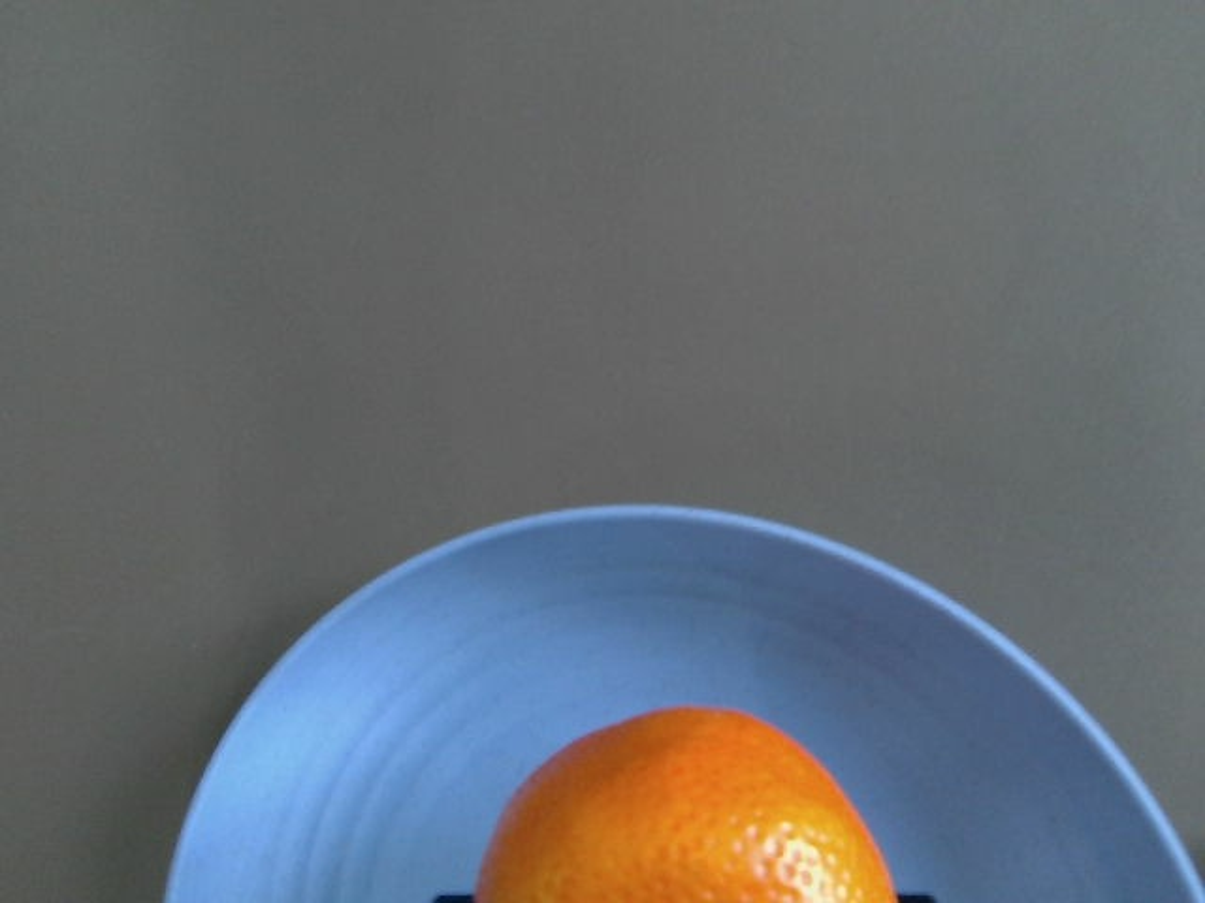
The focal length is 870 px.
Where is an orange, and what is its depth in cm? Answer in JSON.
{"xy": [688, 815], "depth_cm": 12.2}
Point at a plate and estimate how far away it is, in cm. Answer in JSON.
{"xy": [435, 659], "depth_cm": 21.3}
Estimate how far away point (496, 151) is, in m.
0.232
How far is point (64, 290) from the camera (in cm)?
26.0
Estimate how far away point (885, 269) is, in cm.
21.1
